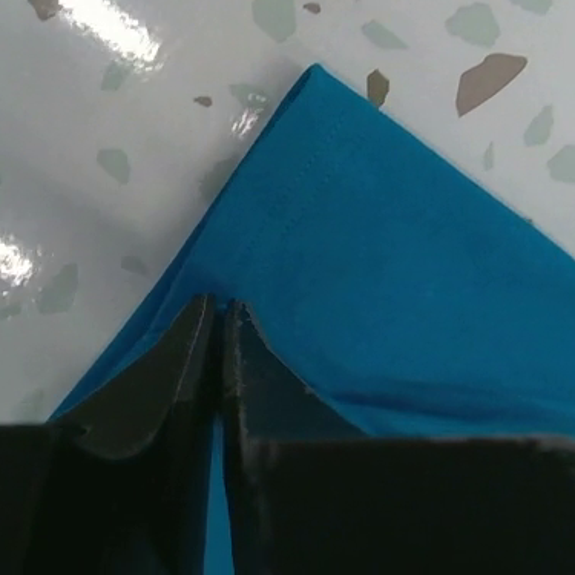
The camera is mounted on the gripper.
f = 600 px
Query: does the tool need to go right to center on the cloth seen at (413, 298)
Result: yes
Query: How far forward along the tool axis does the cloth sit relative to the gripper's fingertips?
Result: 1 inch
